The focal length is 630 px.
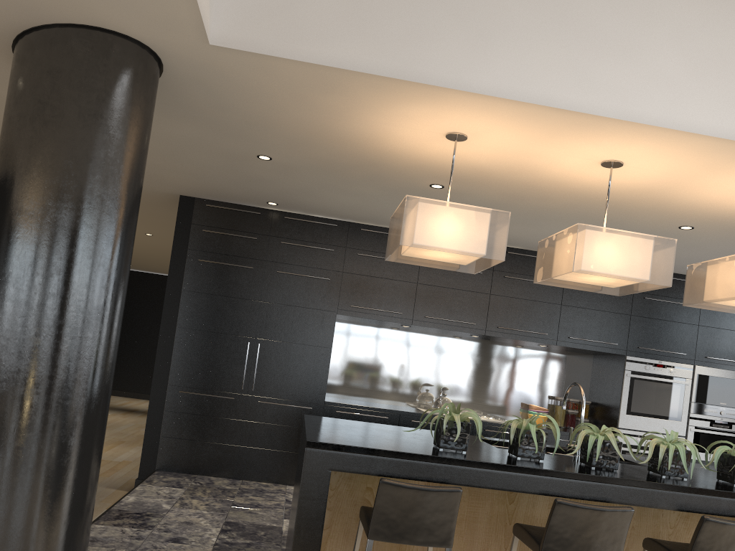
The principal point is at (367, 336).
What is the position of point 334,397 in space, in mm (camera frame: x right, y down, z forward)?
(-347, 633, 6582)

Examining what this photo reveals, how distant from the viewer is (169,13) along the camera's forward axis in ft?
8.43

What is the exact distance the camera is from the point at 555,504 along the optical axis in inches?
110

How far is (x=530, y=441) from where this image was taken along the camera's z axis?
316 cm

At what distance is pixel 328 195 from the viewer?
5.12 m

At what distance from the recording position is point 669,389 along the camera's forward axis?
6.25 meters

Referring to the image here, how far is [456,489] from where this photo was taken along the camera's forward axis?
272 centimetres

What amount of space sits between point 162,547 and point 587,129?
3251 millimetres

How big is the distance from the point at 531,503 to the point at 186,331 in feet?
11.7

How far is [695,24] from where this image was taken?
304 cm

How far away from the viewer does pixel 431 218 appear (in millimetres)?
3166

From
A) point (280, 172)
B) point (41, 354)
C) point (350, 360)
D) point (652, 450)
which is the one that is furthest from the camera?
point (350, 360)

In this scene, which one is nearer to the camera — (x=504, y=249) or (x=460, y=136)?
(x=504, y=249)

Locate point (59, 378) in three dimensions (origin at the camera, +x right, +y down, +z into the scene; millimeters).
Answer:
(-1326, 182, 2733)

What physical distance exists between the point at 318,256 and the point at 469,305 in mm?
1504

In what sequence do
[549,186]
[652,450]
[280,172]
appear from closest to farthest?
[652,450], [549,186], [280,172]

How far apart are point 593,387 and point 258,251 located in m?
3.80

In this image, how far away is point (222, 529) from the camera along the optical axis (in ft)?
13.7

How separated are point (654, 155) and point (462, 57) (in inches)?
48.1

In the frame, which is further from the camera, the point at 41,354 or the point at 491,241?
the point at 491,241

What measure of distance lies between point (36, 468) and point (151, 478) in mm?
2788

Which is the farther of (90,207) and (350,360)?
(350,360)

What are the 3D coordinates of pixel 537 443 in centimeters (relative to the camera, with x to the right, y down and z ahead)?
(85, 54, 316)
